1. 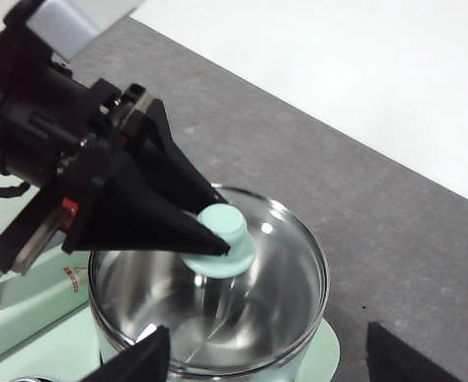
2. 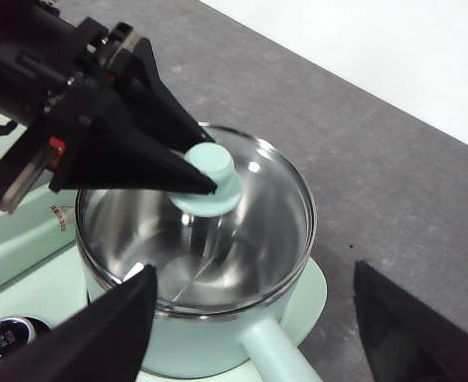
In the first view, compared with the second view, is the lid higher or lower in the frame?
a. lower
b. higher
a.
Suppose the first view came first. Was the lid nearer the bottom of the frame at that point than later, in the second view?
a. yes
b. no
a.
